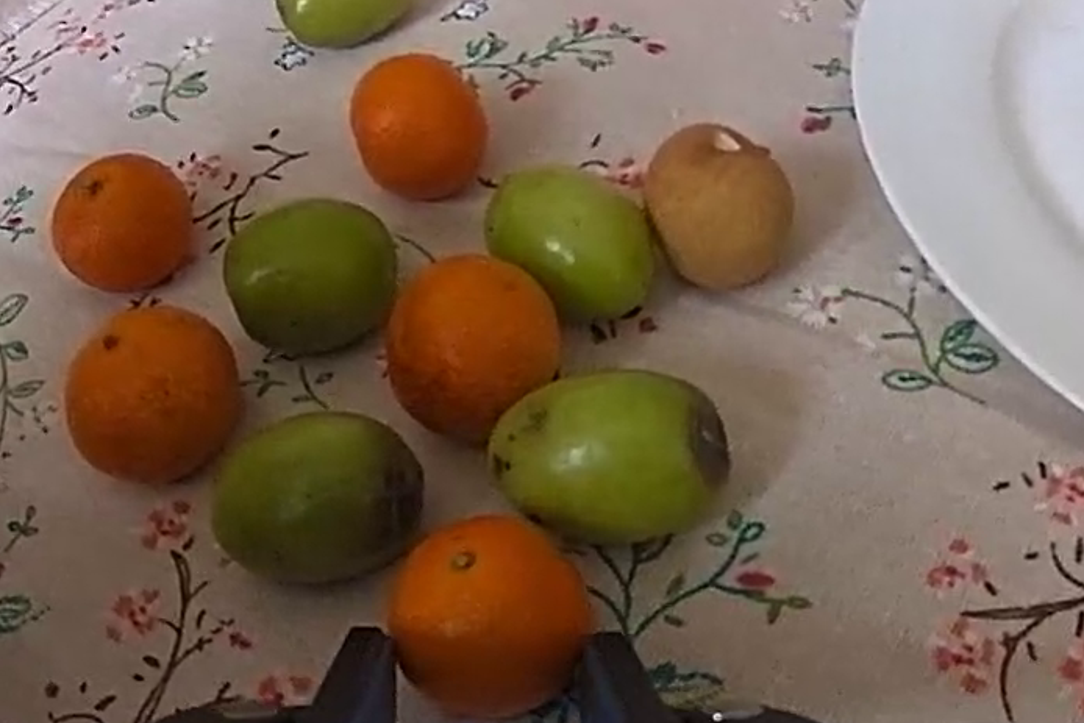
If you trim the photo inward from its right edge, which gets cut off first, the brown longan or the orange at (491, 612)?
the brown longan

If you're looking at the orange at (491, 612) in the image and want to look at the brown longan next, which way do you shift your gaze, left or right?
right

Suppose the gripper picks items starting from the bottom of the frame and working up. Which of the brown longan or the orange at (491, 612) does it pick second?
the brown longan

